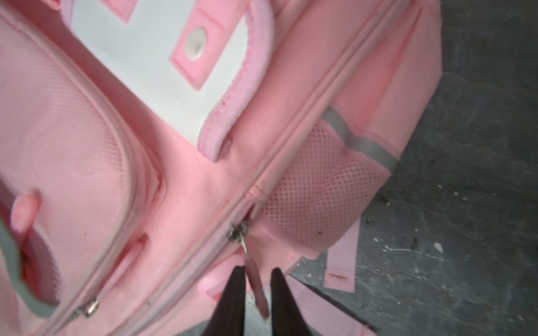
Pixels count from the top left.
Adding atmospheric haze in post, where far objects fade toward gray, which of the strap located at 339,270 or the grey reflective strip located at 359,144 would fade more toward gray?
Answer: The strap
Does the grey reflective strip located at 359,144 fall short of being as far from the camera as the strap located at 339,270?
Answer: Yes
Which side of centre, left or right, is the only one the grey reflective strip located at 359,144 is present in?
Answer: Right
